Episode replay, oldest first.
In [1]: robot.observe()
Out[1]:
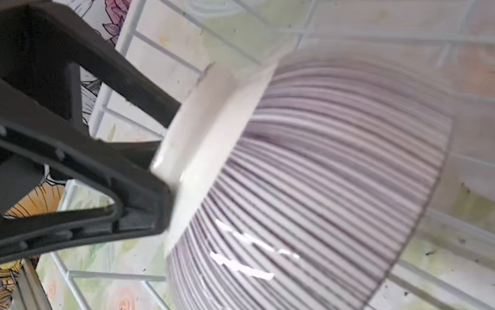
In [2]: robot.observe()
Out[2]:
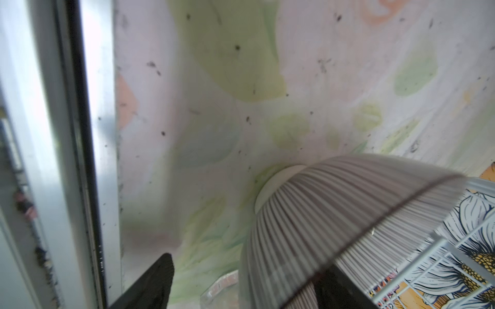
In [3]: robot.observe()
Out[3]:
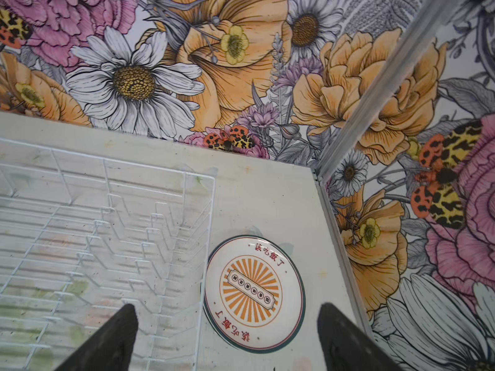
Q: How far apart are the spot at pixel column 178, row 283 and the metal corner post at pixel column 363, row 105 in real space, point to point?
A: 568 mm
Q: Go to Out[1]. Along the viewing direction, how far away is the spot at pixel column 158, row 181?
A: 115 mm
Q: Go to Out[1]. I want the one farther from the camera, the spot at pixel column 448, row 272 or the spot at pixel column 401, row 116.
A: the spot at pixel column 448, row 272
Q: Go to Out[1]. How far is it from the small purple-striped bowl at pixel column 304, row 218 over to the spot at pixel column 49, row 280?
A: 581 mm
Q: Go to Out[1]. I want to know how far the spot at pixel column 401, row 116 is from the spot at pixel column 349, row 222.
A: 26 mm
